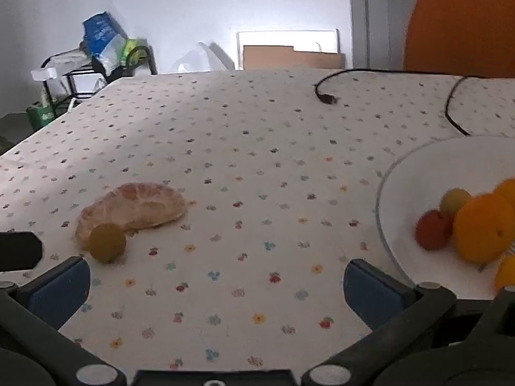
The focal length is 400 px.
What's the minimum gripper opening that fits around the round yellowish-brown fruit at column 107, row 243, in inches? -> 1.1 in
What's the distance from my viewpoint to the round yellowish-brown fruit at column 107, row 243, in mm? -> 260 mm
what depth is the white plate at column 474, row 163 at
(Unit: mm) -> 255 mm
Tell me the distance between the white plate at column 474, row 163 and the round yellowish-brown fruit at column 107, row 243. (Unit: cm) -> 27.4 cm
